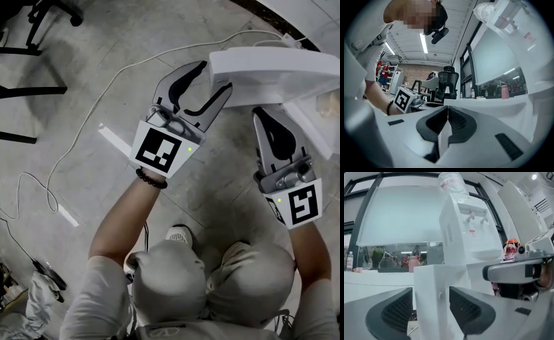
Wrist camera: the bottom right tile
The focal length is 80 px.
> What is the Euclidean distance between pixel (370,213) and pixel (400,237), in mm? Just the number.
709
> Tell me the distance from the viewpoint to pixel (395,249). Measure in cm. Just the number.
86.1
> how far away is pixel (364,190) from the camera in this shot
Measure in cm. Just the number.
65.0
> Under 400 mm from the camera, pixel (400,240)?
no
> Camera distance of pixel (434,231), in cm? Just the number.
108.3
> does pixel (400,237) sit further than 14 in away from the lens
yes
